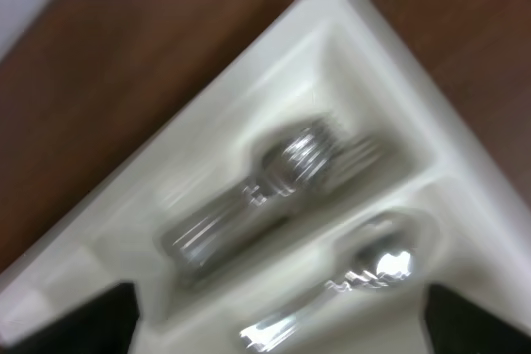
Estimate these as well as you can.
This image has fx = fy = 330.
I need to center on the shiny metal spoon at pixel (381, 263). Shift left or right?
right
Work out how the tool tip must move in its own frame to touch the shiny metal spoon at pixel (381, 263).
76 mm right; 84 mm down; 119 mm forward
